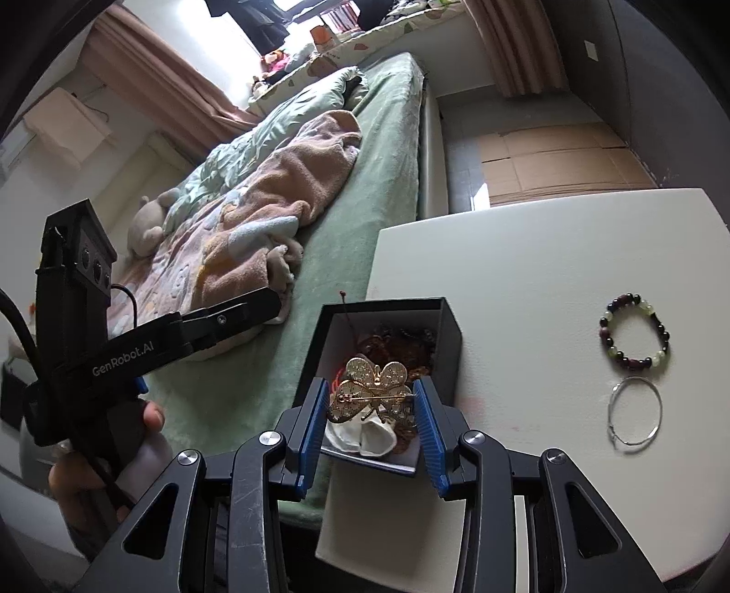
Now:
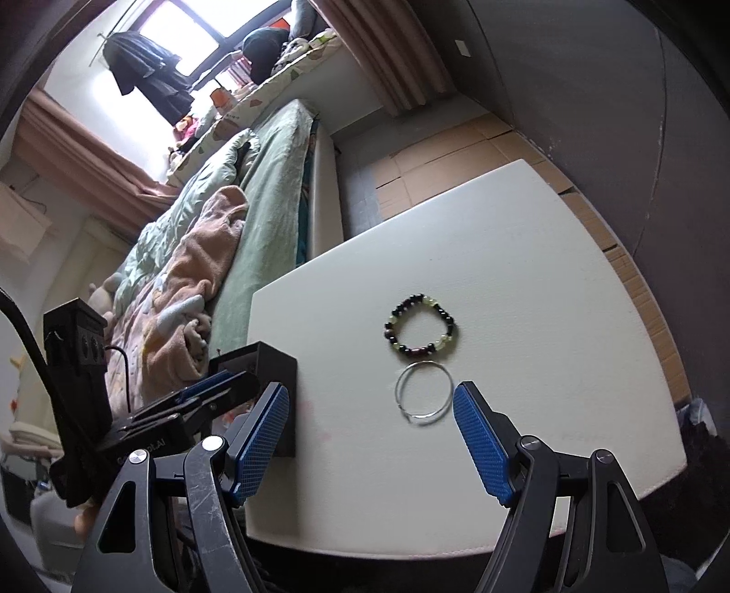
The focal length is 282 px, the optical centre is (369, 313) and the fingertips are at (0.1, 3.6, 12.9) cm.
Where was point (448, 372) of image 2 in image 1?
[659, 396]
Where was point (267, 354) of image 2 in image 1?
[447, 318]
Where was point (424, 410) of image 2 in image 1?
[633, 435]
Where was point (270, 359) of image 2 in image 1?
[446, 327]
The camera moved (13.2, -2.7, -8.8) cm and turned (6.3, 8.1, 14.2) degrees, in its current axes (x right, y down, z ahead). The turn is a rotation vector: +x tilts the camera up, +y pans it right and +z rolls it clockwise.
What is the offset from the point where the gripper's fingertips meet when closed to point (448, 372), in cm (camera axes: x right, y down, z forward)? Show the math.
Match in image 1: (659, 396)
Lens distortion: too large to triangulate
Depth ≈ 22.1 cm
Right of the camera ≈ 6.5 cm
Down from the camera ≈ 4.8 cm
From the fingertips = (right, down, depth) - fingertips = (6.5, 4.8, 22.1) - (0.1, 3.6, 12.9) = (6.4, 1.2, 9.2) cm
Is that point where the fingertips would close? no
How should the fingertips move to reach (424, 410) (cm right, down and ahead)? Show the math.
Match in image 1: (633, 435)
Lens distortion: too large to triangulate
Depth ≈ 21.8 cm
Right of the camera ≈ 4.5 cm
Down from the camera ≈ 7.9 cm
From the fingertips = (right, down, depth) - fingertips = (4.5, 7.9, 21.8) - (0.1, 3.6, 12.9) = (4.4, 4.3, 8.9) cm
Is that point where the fingertips would close? no
